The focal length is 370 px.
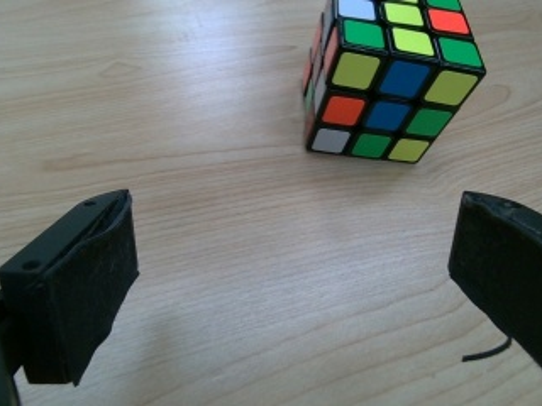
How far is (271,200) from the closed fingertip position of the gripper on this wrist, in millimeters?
47

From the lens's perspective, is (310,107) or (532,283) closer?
(532,283)

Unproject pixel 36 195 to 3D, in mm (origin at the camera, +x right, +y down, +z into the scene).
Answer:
(-96, -3, 144)

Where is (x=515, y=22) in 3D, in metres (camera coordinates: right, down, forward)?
(0.176, -0.130, 0.271)

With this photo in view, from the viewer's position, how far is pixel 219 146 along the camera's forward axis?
6.74 inches

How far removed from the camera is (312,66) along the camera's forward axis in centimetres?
18.1

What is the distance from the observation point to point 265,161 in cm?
17.0

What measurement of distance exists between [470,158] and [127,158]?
16.6 cm

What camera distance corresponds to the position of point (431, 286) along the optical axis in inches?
5.79

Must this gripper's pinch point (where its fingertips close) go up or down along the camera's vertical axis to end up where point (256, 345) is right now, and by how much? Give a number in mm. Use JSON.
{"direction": "down", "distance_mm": 43}

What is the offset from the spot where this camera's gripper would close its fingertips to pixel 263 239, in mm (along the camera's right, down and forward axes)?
(-9, 8, 35)

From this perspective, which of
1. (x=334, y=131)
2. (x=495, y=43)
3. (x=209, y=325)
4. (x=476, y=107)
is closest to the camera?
(x=209, y=325)

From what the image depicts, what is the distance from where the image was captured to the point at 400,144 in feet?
0.55

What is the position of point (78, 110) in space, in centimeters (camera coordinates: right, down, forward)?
(-9.3, -4.5, 17.2)

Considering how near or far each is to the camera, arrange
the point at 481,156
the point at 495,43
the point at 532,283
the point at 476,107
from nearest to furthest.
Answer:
1. the point at 532,283
2. the point at 481,156
3. the point at 476,107
4. the point at 495,43

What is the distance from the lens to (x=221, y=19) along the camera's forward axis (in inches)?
8.94

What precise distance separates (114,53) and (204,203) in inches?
4.34

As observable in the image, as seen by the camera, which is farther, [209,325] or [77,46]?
[77,46]

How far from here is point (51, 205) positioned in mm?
143

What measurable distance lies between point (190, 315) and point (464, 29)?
15.3 centimetres

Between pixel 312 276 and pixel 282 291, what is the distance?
0.045 ft

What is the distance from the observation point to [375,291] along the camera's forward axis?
0.14 m

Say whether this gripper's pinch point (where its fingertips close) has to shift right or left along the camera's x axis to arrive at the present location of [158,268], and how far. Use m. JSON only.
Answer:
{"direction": "left", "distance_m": 0.047}

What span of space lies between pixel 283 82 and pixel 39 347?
0.571 feet

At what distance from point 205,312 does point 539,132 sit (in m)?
0.20

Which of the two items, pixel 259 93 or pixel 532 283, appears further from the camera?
pixel 259 93

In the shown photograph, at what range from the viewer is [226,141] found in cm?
17.3
